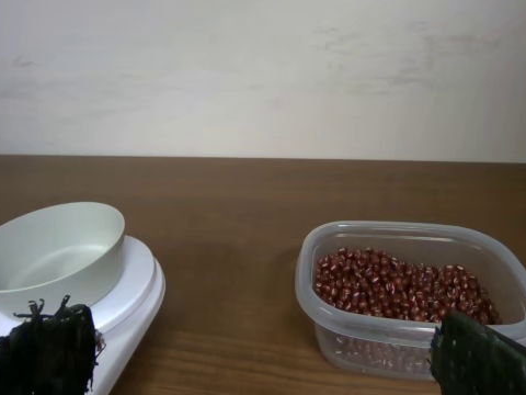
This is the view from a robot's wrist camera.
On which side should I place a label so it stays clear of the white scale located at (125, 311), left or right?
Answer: Right.
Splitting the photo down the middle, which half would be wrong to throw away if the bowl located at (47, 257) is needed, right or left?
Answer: Left.
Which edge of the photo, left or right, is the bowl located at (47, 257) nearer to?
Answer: Left.
